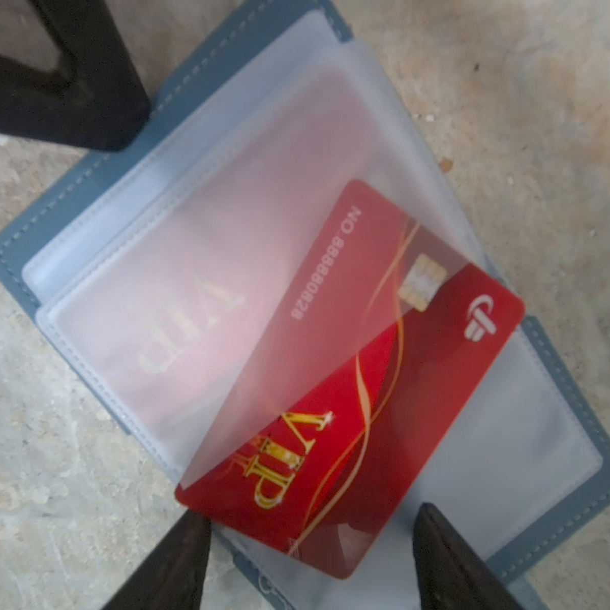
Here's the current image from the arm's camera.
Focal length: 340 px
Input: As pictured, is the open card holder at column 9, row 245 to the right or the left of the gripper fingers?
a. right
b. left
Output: b. left
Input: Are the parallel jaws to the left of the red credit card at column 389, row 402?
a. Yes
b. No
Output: a. Yes
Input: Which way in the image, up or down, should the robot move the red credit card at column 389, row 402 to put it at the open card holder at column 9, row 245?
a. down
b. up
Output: b. up
